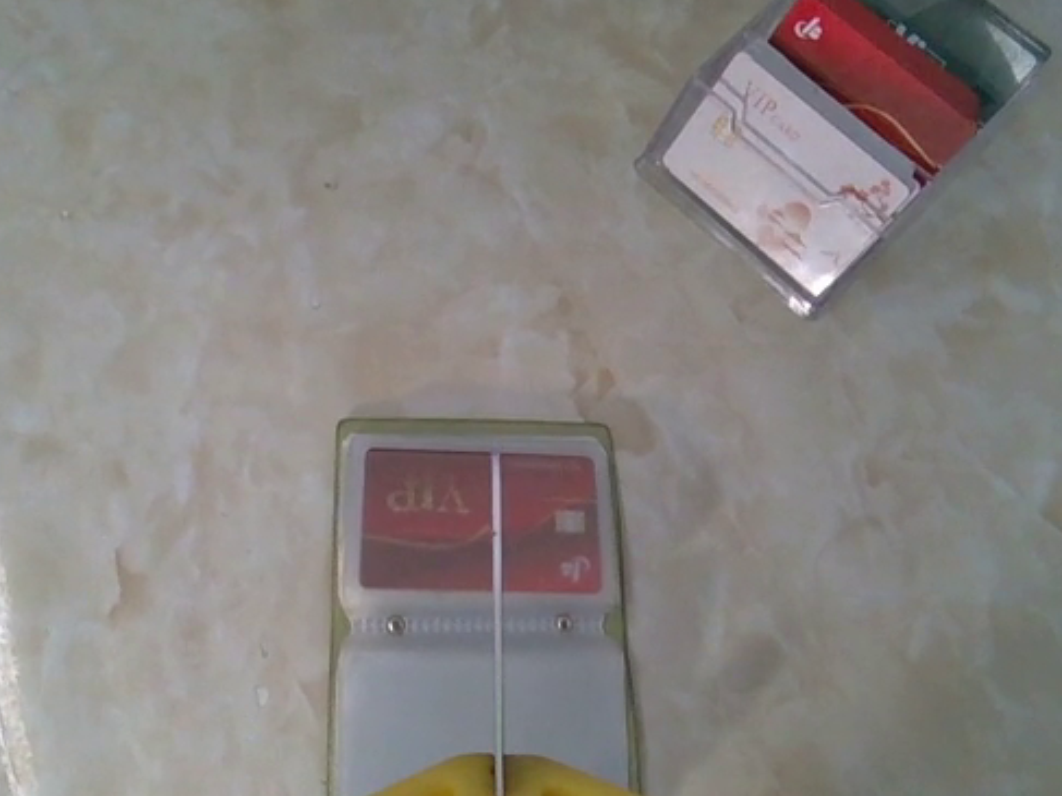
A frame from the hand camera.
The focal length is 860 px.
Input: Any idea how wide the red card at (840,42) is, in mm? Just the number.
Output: 33
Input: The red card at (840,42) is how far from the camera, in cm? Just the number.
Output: 34.3
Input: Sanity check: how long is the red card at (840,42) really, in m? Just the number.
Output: 0.089
